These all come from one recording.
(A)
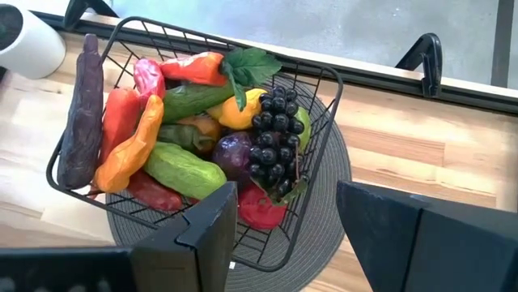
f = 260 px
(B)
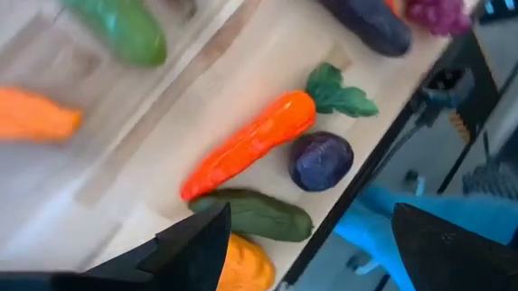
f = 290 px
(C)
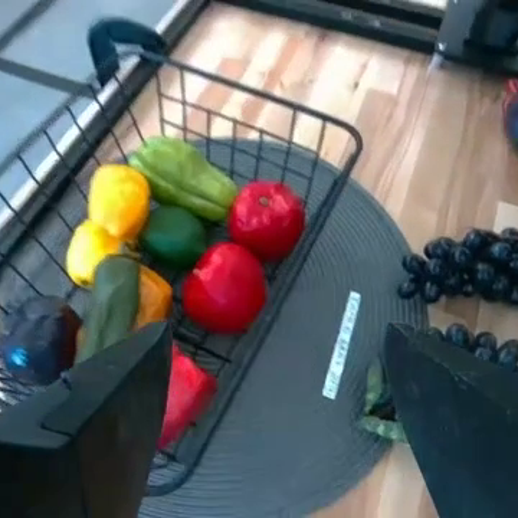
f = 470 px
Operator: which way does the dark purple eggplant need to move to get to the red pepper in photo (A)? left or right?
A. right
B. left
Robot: A.
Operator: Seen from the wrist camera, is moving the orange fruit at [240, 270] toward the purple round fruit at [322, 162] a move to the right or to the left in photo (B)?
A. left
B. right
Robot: B.
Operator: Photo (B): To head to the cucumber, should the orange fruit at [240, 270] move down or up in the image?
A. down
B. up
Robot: B.
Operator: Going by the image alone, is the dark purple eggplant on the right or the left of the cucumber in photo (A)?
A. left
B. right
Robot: A.
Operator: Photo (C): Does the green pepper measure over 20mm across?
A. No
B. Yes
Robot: B.
